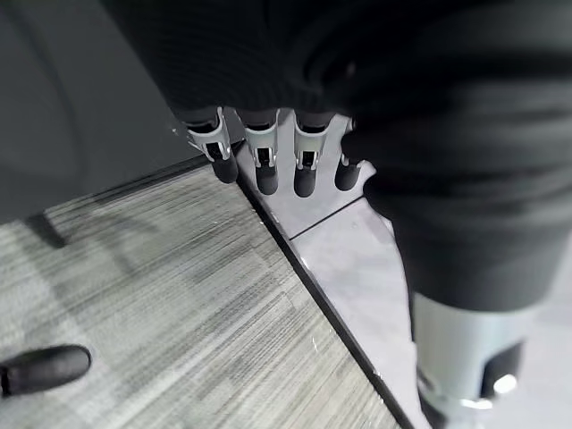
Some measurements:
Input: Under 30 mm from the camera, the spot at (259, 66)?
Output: no
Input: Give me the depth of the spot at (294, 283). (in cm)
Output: 76.4 cm
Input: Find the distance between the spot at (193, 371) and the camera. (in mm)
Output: 558 mm
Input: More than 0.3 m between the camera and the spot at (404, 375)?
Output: yes
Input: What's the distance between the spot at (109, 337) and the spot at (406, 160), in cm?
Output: 59.5 cm
